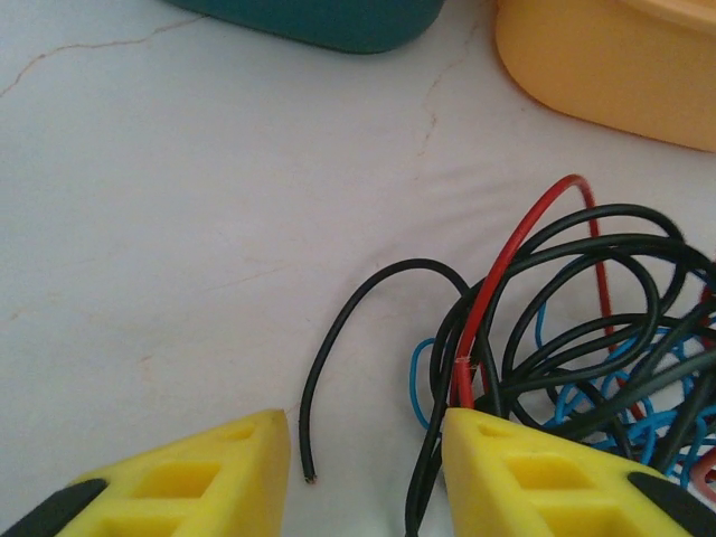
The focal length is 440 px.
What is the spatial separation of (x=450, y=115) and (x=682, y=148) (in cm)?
11.2

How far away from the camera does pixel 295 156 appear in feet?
0.56

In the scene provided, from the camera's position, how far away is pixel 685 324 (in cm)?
11.4

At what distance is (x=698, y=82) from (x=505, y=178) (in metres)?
0.07

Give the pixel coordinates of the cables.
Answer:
(593, 336)

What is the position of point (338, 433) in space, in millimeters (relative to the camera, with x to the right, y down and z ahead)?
(-6, 52, 137)

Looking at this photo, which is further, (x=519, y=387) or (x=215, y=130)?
(x=215, y=130)

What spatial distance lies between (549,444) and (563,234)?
0.398ft

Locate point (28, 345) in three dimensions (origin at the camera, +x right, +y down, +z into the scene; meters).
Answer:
(-0.101, 0.024, 0.133)

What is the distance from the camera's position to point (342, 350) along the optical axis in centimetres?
14.7

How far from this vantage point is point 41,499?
12.0 centimetres

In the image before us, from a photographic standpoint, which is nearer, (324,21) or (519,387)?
(519,387)

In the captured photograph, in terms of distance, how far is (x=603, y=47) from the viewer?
156 mm

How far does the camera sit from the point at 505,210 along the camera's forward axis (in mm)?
176

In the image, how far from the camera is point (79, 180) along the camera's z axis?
0.506ft

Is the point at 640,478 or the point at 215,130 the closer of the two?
the point at 640,478

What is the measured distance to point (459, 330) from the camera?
0.13 meters

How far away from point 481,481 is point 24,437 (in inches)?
5.09
